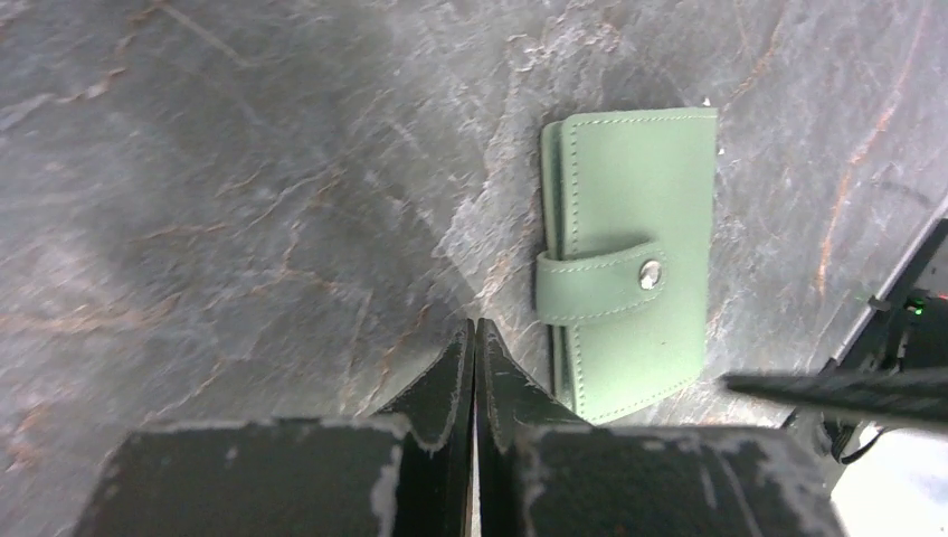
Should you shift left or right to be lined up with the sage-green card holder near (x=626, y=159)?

right

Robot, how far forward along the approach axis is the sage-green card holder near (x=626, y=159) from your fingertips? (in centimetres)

~4.1 centimetres

